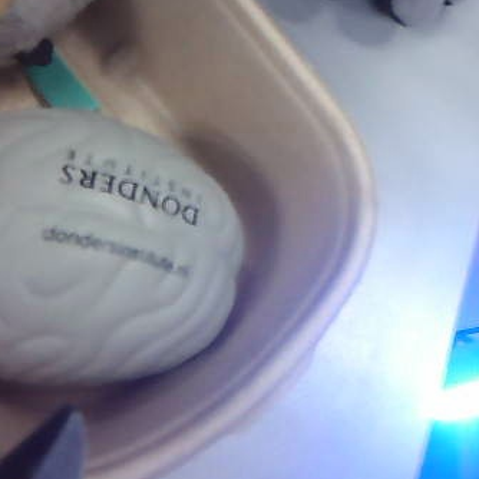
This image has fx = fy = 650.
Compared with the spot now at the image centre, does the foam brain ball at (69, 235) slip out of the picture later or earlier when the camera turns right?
earlier
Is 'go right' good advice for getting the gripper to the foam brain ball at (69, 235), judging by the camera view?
no
